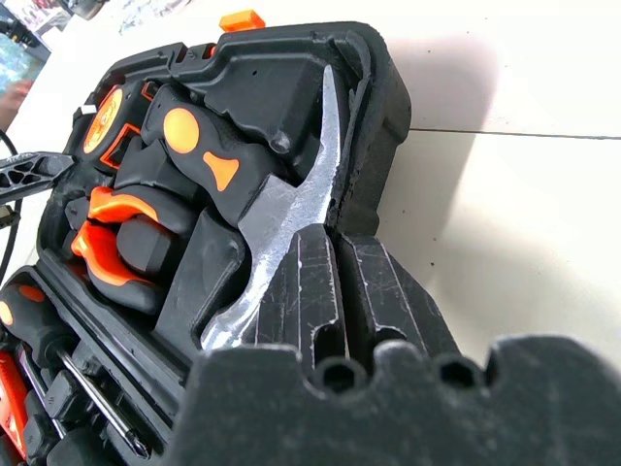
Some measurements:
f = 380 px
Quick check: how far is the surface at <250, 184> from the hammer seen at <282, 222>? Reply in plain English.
Straight line: 29 mm.
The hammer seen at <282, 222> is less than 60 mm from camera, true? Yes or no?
no
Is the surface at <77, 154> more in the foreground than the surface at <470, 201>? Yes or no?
no
